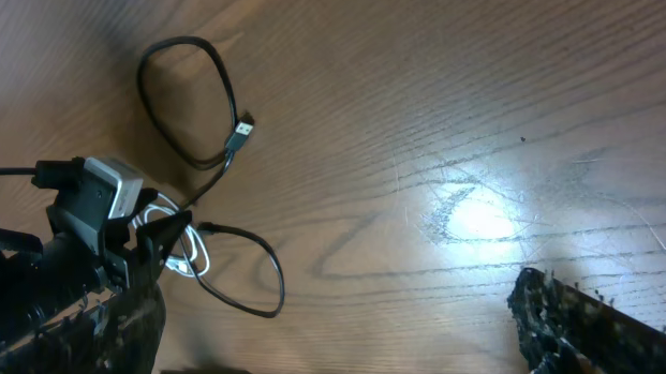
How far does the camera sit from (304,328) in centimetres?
41.5

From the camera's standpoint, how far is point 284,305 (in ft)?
1.35

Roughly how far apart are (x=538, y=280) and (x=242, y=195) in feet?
1.01

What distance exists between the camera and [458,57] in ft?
0.71

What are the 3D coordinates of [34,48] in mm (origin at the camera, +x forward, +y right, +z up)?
(408, -358, 166)

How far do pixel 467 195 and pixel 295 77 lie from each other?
15.8 centimetres

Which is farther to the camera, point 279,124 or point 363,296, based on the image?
point 363,296

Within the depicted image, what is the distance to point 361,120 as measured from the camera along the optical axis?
10.37 inches

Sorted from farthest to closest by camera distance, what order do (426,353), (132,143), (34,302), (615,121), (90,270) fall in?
(132,143) → (426,353) → (90,270) → (34,302) → (615,121)

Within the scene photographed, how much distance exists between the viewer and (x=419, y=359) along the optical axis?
35.1cm

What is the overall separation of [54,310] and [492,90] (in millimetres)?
358

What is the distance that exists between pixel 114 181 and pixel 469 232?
0.28 meters

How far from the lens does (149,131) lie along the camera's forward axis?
37.9 centimetres

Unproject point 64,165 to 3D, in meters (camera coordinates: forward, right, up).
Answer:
(0.279, -0.220, 0.018)

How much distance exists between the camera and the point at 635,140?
19.5cm

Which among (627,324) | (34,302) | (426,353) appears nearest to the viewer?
(627,324)

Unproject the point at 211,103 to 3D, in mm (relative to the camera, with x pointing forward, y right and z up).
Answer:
(322, -113, 78)

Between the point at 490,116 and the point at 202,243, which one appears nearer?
the point at 490,116

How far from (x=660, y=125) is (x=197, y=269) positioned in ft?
1.55

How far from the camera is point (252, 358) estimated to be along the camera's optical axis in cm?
50.5

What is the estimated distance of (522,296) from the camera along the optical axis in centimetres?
9.2

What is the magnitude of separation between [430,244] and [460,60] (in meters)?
0.14

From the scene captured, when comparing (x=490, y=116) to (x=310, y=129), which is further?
(x=310, y=129)
